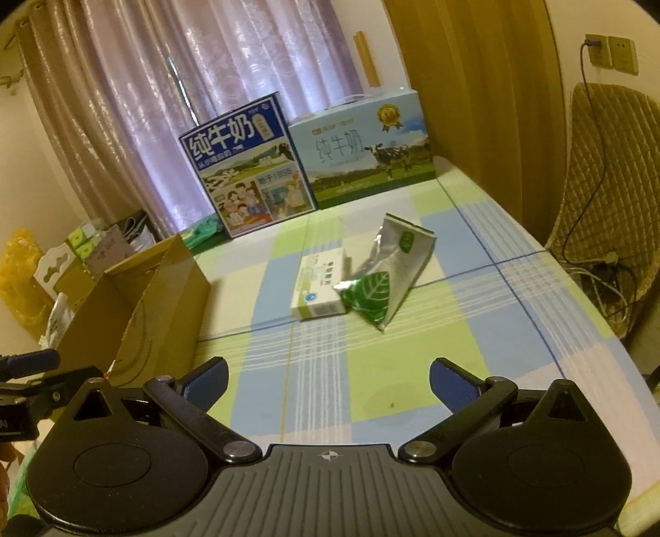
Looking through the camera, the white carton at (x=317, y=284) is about 17 inches away.
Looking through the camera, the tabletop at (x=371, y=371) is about 13 inches away.
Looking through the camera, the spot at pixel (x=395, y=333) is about 14 inches away.
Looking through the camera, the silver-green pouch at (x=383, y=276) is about 15 inches away.
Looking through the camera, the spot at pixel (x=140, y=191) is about 57 inches away.
